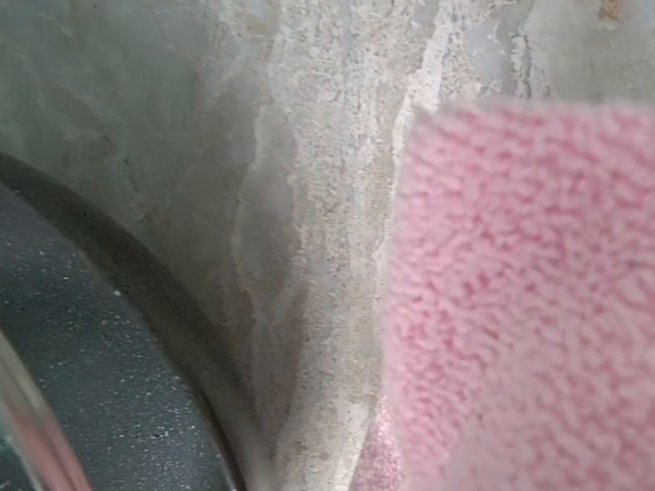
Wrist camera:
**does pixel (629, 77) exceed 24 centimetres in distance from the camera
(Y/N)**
N

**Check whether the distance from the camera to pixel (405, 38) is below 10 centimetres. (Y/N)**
N

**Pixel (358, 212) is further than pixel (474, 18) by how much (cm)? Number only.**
2.9

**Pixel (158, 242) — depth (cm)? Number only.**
26.2

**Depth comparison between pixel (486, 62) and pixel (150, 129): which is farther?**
pixel (150, 129)

